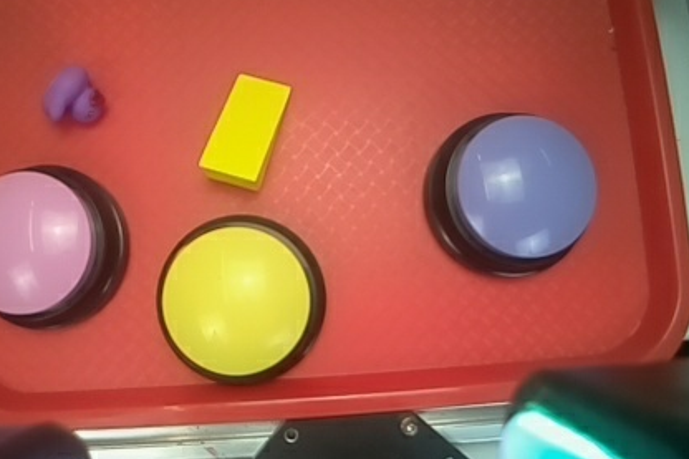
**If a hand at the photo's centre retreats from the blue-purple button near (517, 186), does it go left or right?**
left

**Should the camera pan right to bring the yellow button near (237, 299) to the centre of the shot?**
no

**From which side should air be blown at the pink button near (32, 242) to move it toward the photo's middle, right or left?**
left

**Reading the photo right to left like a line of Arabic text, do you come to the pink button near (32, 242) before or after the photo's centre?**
after

